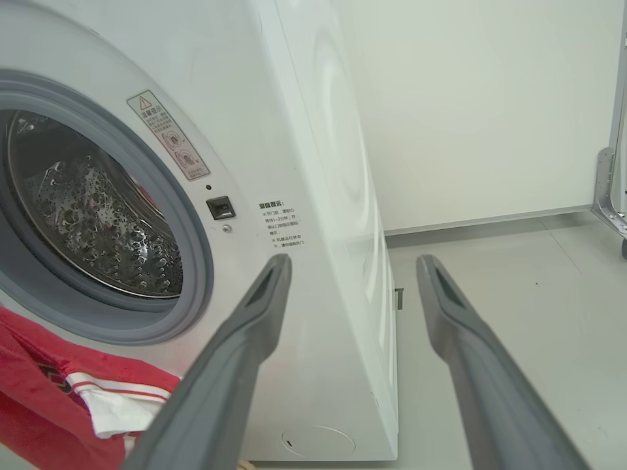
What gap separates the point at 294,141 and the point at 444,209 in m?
0.738

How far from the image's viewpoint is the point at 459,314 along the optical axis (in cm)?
7.8

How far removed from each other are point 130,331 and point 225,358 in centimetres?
42.4

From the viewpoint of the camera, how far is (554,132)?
70.1 centimetres

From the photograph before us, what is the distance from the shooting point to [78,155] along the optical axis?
0.524 m

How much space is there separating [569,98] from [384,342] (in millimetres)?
677

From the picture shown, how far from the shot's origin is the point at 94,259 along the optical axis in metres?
0.511

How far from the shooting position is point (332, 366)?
0.363 meters

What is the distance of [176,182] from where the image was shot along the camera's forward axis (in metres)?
0.295

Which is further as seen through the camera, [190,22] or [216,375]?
[190,22]

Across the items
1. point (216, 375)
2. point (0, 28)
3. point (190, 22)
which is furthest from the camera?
point (0, 28)

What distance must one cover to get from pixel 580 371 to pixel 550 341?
0.075 meters

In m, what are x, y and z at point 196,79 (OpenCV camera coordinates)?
(-0.080, -0.107, 0.227)

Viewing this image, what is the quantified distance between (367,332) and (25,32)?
40.1 cm

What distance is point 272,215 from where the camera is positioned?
273 millimetres

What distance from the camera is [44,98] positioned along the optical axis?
26.9cm

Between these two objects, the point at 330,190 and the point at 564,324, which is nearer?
the point at 330,190

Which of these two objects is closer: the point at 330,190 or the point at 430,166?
the point at 330,190

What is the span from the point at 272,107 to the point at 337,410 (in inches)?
14.40

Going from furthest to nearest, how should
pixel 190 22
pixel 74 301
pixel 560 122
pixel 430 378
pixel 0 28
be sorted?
pixel 560 122, pixel 430 378, pixel 74 301, pixel 0 28, pixel 190 22

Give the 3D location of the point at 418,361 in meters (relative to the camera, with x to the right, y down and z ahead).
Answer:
(0.207, 0.250, 0.621)

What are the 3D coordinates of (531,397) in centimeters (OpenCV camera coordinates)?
(4.3, 3.2, 5.9)

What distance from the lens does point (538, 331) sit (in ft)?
1.959
